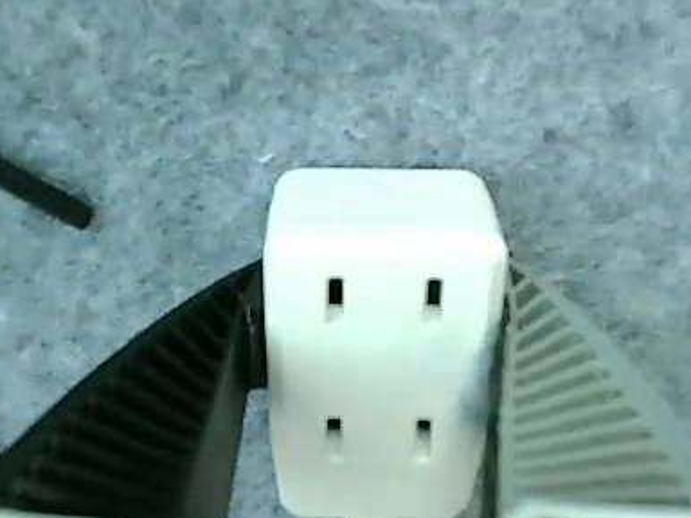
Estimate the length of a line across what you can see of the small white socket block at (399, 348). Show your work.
Actual span ≈ 3.1 cm
Opposite edges: (267, 348), (486, 348)
Span in pixels = 486 − 267 = 219 px
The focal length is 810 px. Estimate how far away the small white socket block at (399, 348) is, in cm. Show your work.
Distance from the camera = focal length × actual span ÷ span in pixels = 810 × 3.1 ÷ 219 = 11.5 cm
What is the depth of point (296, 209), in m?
0.110
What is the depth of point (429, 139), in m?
0.116
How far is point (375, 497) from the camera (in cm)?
12.5
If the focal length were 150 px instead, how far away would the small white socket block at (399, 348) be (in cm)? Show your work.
Distance from the camera = focal length × actual span ÷ span in pixels = 150 × 3.1 ÷ 219 = 2.1 cm
